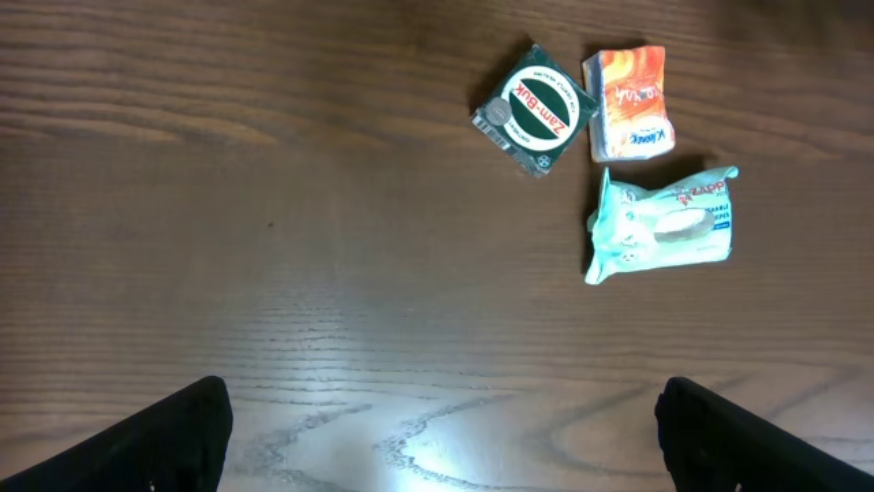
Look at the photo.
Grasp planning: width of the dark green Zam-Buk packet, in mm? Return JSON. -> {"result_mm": 62}
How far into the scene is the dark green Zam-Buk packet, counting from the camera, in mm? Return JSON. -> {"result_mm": 297}
